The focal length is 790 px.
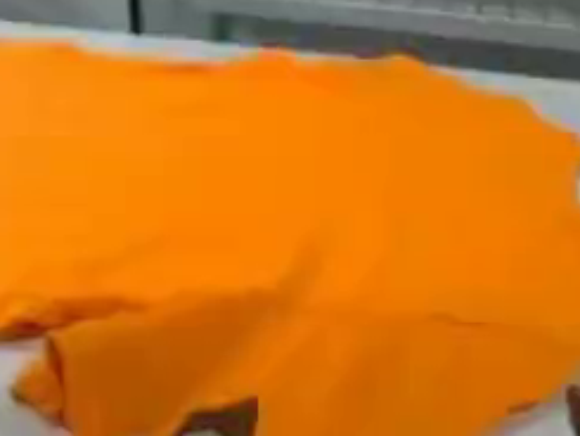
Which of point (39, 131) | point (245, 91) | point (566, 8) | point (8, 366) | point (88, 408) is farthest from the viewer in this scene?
point (566, 8)

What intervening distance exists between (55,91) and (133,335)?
0.37 metres

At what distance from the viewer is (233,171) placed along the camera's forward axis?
48.5 cm

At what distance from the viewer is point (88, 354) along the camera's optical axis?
0.28m

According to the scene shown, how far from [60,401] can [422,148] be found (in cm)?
32.3

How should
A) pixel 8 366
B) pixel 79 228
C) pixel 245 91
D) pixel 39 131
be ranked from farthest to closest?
pixel 245 91, pixel 39 131, pixel 79 228, pixel 8 366

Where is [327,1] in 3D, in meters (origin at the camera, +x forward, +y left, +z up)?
(1.357, -0.069, 0.369)

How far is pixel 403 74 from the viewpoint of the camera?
2.290 ft

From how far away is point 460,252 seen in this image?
392mm

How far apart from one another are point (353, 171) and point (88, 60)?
0.30 meters

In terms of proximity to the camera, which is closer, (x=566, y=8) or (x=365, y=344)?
(x=365, y=344)

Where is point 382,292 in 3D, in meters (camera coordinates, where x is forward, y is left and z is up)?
(0.353, -0.042, -0.034)

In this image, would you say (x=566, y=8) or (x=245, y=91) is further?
(x=566, y=8)

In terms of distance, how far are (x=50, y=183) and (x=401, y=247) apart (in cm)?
20.1

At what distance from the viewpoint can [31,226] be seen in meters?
0.41

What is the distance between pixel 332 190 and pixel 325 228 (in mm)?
52

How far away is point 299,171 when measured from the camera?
488mm

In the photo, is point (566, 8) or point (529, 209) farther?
point (566, 8)

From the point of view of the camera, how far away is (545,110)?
2.064 ft

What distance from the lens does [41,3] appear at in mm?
2105

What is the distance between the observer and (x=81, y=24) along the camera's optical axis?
209.4 centimetres

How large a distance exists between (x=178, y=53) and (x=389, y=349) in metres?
0.50

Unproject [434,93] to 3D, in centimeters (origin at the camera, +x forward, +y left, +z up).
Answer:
(64.6, -12.1, 10.3)
